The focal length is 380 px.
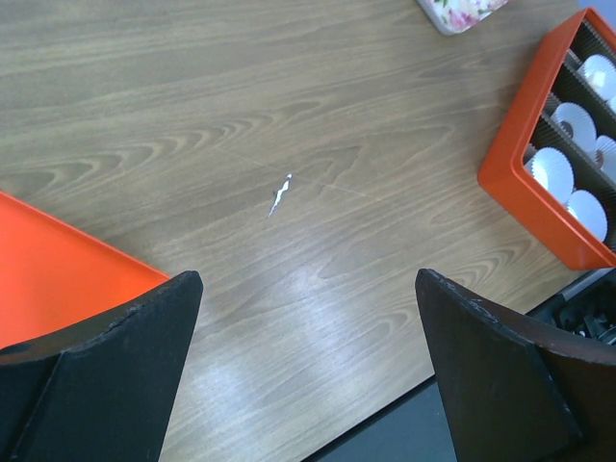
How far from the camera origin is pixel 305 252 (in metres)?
0.357

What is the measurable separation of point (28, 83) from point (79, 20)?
72 mm

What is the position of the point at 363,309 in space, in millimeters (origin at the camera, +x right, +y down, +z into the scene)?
(51, 74, 369)

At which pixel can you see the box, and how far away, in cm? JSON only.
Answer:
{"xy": [520, 183], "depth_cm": 41.8}

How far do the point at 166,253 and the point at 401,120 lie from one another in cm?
29.3

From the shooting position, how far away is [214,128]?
0.346 meters

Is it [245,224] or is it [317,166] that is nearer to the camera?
[245,224]

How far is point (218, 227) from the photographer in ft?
1.085

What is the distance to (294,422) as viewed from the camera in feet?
1.065

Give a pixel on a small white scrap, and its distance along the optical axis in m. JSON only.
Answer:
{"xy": [279, 195], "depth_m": 0.358}

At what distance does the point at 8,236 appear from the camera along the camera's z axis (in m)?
0.271

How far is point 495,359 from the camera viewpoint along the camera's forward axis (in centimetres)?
8.6

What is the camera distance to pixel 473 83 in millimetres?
487

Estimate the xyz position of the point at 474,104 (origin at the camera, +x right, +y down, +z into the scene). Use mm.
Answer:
(209, -167, 481)

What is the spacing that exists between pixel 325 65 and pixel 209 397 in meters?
0.345

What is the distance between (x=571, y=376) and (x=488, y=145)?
473 millimetres

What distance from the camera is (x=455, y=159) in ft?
1.478

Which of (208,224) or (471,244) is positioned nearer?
(208,224)

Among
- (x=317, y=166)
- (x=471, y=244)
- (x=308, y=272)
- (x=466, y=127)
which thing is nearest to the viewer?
(x=308, y=272)
